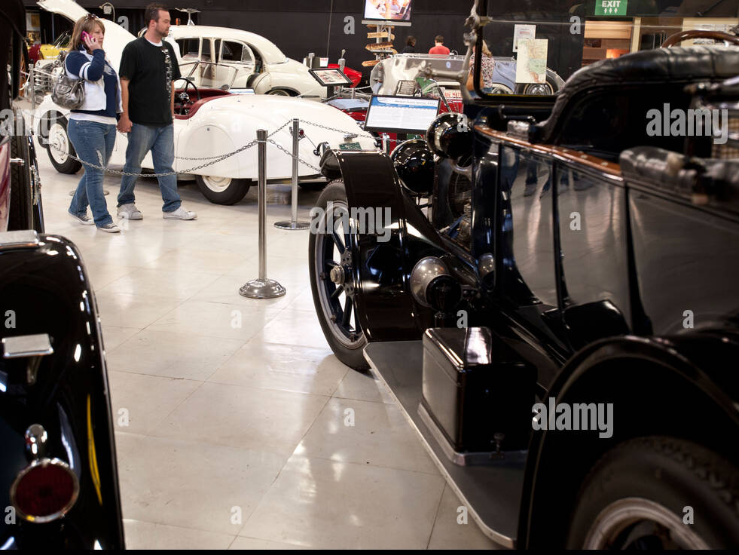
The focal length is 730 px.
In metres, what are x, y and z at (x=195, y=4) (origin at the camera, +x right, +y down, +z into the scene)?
(-4.58, -7.19, 19.04)

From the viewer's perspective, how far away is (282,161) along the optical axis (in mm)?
7073

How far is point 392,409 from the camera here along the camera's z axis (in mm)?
3379

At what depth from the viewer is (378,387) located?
3.61 metres

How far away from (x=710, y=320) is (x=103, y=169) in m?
5.68

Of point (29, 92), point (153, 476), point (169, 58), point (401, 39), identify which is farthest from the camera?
point (401, 39)

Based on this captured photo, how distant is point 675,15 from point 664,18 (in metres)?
0.68

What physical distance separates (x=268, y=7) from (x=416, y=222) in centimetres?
1687

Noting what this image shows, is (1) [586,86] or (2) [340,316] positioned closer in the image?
(1) [586,86]

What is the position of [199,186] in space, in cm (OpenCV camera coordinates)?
(-185, -99, 791)

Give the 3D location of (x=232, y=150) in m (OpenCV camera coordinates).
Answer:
(-1.34, -1.24, 7.09)

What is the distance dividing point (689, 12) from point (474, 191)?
2395 mm

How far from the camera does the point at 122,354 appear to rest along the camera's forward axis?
3.84m

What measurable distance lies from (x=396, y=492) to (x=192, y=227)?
4.50m

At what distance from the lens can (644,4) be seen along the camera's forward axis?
5.04 m

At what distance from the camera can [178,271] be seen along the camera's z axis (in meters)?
5.34

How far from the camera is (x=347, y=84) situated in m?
14.6

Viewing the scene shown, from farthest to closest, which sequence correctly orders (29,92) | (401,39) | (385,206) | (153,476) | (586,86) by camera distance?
(401,39) → (29,92) → (385,206) → (153,476) → (586,86)

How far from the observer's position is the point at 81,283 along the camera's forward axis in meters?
1.84

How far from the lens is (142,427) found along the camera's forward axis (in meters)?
3.11

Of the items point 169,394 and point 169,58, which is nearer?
point 169,394

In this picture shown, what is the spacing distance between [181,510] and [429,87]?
6303 mm
